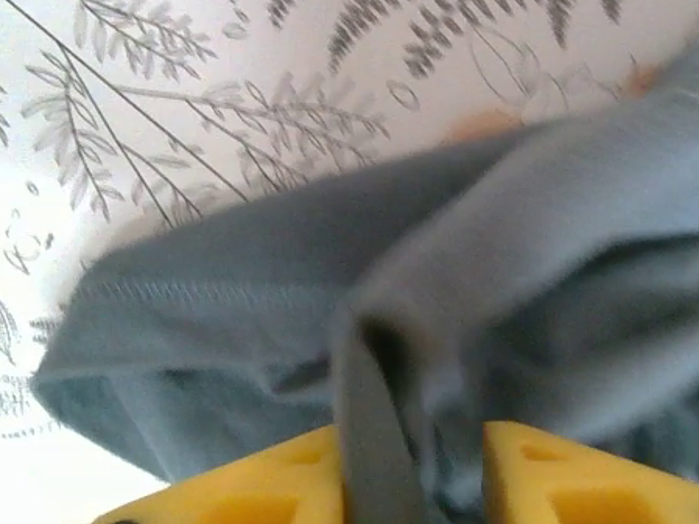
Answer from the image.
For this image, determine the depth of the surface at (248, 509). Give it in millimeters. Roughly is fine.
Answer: 76
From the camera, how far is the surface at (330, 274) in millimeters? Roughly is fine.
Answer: 145
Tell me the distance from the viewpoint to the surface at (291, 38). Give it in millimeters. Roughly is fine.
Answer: 157
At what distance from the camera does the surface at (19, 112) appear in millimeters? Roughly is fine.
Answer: 150
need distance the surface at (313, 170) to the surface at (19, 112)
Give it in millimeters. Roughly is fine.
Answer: 71
